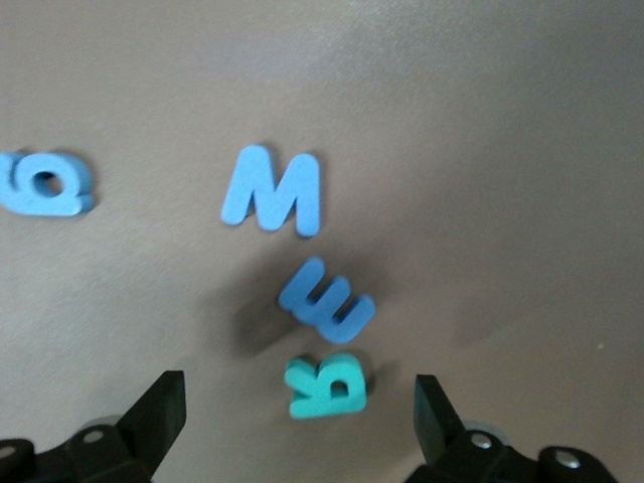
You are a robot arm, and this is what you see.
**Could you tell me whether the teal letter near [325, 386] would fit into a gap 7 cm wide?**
yes

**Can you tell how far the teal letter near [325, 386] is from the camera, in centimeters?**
16.8

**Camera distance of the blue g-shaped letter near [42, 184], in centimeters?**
14.9

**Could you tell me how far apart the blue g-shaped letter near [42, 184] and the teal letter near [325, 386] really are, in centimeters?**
14.0

